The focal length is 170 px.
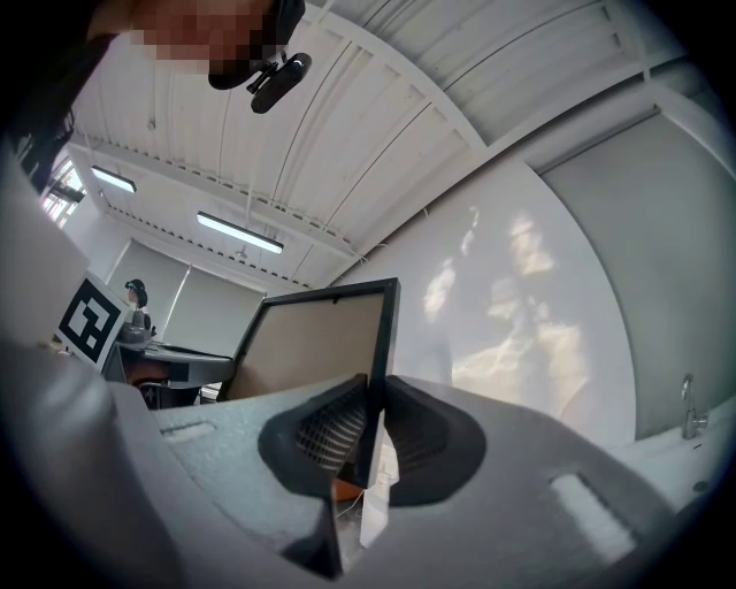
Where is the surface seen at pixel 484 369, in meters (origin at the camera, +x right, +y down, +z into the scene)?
(0.612, 0.452, 0.813)

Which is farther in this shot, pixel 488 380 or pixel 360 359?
pixel 488 380

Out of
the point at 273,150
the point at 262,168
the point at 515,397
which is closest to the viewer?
the point at 515,397

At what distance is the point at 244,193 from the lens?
1.617 metres

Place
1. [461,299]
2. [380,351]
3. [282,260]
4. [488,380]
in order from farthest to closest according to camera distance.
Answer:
[282,260] → [461,299] → [488,380] → [380,351]

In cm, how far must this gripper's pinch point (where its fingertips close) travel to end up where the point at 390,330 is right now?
3.4

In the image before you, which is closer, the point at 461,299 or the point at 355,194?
the point at 461,299

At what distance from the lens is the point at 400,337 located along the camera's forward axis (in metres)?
1.420

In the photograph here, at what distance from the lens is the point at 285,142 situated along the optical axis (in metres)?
1.176

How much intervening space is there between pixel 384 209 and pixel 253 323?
1.953 meters

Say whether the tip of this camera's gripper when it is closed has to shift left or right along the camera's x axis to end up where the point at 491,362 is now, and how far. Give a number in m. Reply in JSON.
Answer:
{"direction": "right", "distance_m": 0.647}

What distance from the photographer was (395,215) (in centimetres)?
181.3

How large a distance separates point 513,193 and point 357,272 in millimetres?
2104

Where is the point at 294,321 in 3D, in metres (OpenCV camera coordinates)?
(-0.077, 0.033, 0.159)

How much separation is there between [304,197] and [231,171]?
2.930 ft

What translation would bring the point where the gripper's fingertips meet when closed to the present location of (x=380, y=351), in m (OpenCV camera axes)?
(0.011, -0.009, 0.011)

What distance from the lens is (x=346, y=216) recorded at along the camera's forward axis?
1995 millimetres

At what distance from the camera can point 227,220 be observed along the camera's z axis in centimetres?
193.8

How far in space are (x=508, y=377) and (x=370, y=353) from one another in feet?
3.226

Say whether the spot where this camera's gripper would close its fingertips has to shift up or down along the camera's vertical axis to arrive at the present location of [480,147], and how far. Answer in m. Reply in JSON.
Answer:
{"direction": "up", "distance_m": 1.143}

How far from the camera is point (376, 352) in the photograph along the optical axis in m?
0.118

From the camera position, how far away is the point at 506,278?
88.0cm

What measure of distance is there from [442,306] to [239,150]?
2339 millimetres

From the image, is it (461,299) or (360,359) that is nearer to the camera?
(360,359)

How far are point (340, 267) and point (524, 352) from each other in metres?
2.459

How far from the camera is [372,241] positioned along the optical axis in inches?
82.07

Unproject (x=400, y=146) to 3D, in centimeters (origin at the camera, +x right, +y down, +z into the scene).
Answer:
(22.9, -121.9, 124.0)
